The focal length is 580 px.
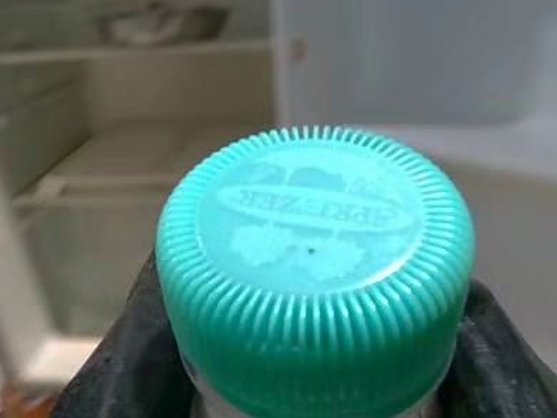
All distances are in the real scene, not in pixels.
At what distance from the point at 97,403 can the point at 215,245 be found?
21mm

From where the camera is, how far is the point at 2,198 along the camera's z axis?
0.721 metres

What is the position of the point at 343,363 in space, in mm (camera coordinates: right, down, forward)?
(6, 15, 55)

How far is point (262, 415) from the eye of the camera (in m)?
0.059

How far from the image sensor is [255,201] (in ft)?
0.214

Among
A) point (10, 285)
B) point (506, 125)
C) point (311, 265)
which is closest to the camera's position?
point (311, 265)

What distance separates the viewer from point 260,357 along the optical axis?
5.5 cm

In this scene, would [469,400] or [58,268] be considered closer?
[469,400]

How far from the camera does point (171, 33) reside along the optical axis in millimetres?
630

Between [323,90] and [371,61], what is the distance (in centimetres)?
4.5

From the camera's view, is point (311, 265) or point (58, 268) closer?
point (311, 265)

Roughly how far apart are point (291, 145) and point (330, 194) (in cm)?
1.0

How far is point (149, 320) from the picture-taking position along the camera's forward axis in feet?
0.223

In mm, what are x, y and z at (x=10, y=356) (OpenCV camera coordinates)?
(-361, 199, 749)

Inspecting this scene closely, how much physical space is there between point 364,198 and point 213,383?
0.086 feet

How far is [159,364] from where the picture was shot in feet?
0.205

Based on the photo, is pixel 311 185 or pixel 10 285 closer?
pixel 311 185

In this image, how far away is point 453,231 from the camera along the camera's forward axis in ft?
0.203

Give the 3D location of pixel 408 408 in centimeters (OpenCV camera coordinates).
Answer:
(1.4, 2.2, 6.3)

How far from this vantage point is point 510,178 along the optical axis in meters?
0.333

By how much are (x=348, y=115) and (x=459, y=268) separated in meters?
0.379

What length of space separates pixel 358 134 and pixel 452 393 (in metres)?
0.033

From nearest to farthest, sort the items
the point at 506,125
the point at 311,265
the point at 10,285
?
the point at 311,265 → the point at 506,125 → the point at 10,285
